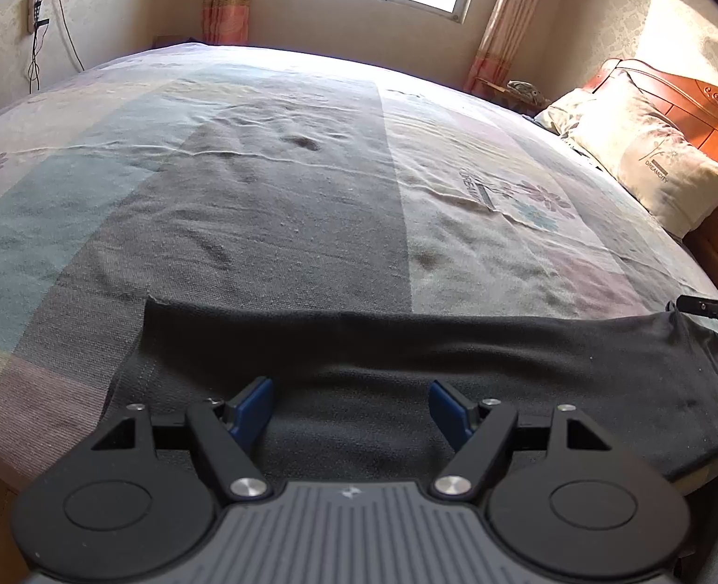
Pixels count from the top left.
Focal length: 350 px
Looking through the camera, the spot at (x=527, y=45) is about 186 centimetres away.
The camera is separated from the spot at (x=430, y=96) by 88 centimetres.
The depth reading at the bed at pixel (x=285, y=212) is 27 centimetres.
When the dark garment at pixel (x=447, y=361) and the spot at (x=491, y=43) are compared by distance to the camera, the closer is the dark garment at pixel (x=447, y=361).
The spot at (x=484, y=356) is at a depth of 20 centimetres.
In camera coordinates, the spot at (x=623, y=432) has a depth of 18 centimetres.
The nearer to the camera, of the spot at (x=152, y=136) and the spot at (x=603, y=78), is the spot at (x=152, y=136).
